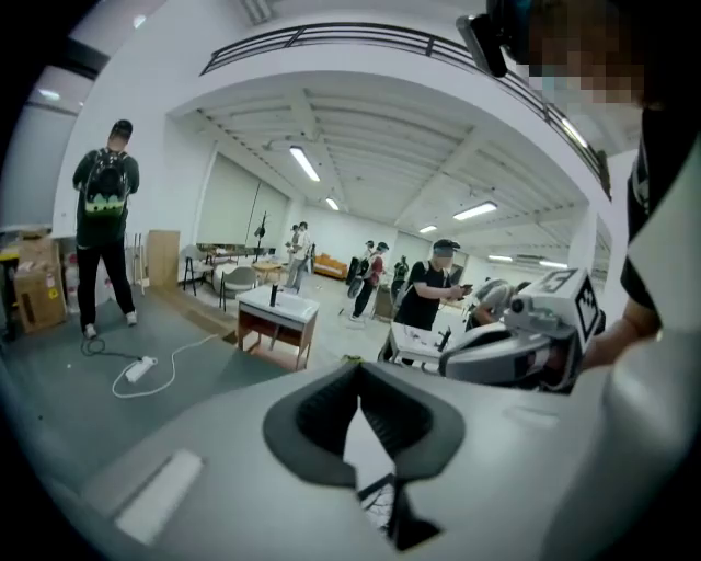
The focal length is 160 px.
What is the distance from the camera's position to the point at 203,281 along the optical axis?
8.955 ft

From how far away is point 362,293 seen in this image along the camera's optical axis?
318.7 centimetres

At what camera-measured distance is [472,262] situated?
195.67 inches

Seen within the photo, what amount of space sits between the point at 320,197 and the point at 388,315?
4104mm

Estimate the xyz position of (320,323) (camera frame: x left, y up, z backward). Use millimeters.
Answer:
(609, -761, -2801)

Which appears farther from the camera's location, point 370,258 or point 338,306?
point 338,306

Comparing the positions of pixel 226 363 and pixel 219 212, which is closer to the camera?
pixel 226 363

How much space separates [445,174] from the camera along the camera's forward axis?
1.971 metres

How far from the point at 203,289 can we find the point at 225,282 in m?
1.146

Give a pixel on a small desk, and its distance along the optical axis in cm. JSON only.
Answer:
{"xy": [276, 318], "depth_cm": 115.6}

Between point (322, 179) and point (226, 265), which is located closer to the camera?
point (226, 265)

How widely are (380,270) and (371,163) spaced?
1.988m

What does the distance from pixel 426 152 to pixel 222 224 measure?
4.188 m

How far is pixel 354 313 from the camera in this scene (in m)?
3.257

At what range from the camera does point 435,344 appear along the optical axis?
1.284 m

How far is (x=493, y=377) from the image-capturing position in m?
0.103

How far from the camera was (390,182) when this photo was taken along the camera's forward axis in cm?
319.2

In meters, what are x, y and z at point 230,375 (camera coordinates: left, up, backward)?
(0.908, -0.693, -0.939)
